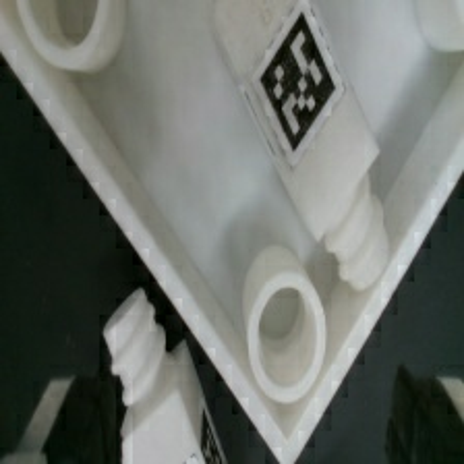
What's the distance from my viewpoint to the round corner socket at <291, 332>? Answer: 0.160 m.
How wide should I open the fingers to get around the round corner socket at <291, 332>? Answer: I'd estimate 0.033 m.
